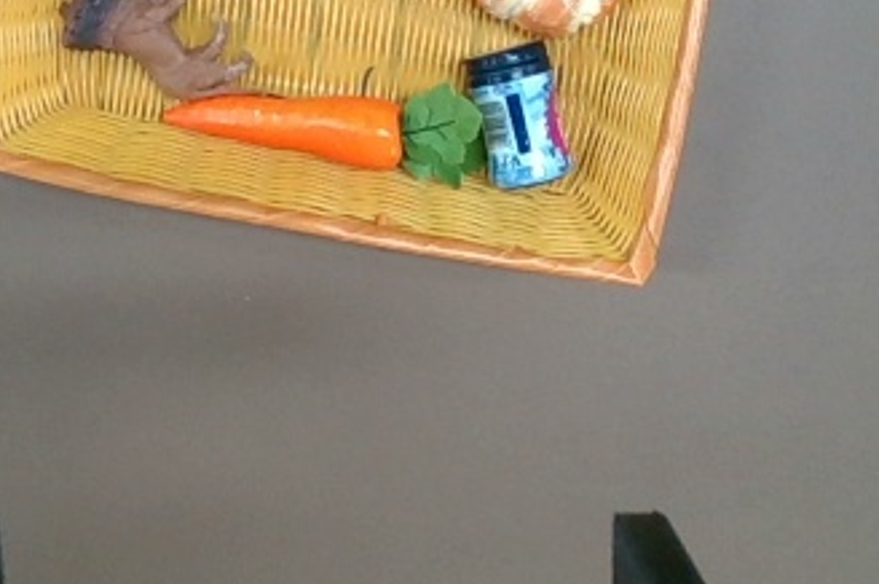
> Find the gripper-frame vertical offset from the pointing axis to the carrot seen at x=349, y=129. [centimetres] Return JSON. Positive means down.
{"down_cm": -2.3}
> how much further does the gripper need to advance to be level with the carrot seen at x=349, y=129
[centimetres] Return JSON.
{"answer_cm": 44.1}
